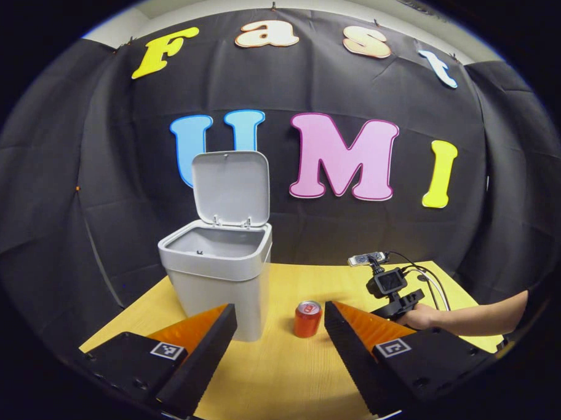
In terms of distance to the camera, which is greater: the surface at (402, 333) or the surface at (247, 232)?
The surface at (247, 232)
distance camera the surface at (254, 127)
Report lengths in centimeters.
56.6 centimeters
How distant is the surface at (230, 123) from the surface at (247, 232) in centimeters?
39.7 centimeters
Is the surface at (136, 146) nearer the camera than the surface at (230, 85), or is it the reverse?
The surface at (230, 85)
